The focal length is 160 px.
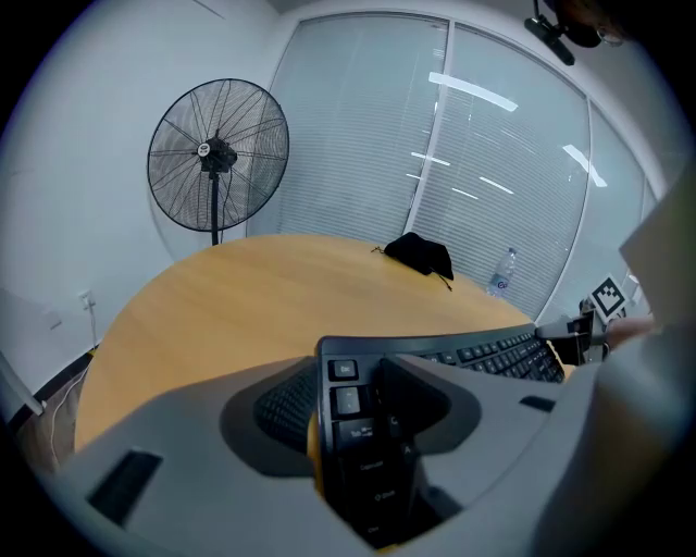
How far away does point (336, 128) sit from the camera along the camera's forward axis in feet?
2.27

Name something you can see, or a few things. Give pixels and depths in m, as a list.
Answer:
- fan (219, 158): 0.545 m

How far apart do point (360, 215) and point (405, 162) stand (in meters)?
0.36

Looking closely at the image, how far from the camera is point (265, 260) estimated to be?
1.077ft

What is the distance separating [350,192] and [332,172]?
0.502 feet

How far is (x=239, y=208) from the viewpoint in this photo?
74.1cm

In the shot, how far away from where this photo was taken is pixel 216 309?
17.2cm

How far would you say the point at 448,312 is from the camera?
314mm

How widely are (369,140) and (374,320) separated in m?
0.89

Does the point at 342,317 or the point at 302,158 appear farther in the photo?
the point at 302,158

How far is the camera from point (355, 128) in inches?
26.56

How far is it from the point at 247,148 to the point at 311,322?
3.165 ft

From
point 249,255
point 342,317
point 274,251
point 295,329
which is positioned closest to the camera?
point 295,329

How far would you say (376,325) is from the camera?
226 mm

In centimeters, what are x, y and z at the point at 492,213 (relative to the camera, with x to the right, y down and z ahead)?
(72.5, -33.6, 64.9)

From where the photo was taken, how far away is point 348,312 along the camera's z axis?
0.781ft

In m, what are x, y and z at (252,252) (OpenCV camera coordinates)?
(-0.225, -0.062, 0.345)

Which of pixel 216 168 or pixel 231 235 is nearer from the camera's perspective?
pixel 216 168
